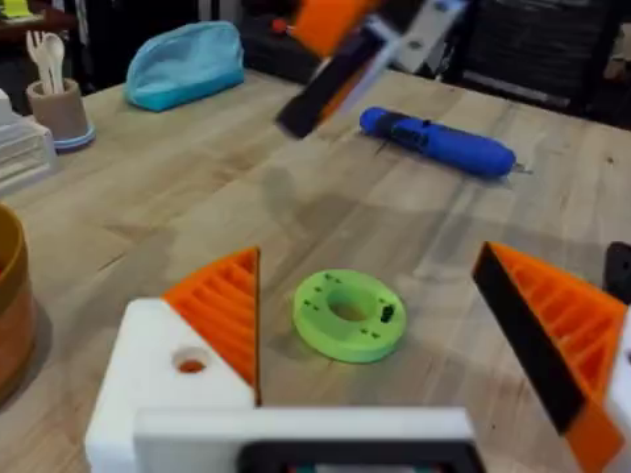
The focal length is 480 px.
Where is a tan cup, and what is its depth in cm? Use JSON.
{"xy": [57, 108], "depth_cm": 55.4}
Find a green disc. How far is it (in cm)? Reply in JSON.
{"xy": [355, 339], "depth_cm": 35.5}
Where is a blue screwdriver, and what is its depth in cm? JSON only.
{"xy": [474, 154], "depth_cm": 58.7}
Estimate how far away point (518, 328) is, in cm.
14.5
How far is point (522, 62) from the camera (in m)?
1.52
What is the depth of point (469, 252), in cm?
48.2
